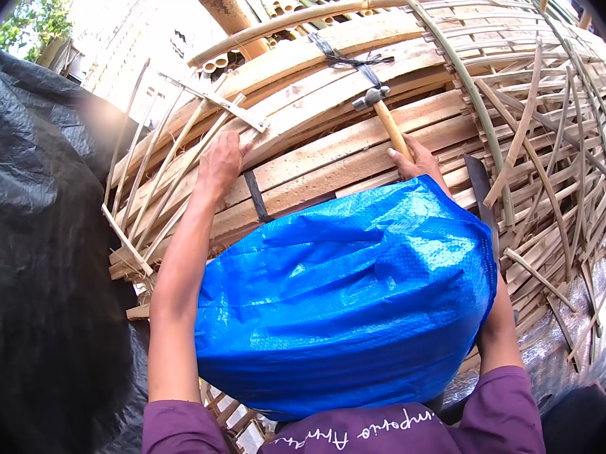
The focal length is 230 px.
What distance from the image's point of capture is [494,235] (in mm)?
333

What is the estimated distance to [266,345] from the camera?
0.839 feet

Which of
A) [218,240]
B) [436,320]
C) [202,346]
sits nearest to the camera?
[436,320]

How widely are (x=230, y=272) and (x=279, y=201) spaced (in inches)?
6.75

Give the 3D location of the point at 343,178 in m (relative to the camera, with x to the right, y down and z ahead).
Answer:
(0.075, -0.091, 0.424)

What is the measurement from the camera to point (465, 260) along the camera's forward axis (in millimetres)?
182

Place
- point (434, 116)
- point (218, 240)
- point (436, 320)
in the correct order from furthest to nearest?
point (218, 240), point (434, 116), point (436, 320)

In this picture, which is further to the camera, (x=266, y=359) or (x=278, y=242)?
(x=278, y=242)

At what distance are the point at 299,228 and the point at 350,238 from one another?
0.243ft

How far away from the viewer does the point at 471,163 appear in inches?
13.14

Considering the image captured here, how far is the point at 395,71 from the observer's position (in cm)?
35.7

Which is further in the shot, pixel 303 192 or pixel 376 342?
pixel 303 192

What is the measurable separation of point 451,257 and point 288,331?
19.5 centimetres

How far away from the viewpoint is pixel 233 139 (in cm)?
39.8

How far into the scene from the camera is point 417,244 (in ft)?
0.671

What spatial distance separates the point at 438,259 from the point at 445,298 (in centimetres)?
4.4

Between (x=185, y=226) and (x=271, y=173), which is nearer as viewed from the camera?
(x=185, y=226)

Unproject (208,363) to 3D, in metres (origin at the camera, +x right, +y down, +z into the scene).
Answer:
(-0.150, 0.220, 0.304)

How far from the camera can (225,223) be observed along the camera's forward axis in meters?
0.492

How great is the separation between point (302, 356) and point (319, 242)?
15.0cm

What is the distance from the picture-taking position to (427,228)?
0.679ft

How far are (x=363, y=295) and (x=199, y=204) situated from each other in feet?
0.939

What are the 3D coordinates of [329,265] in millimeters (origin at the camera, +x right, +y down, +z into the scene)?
(33, 48, 285)
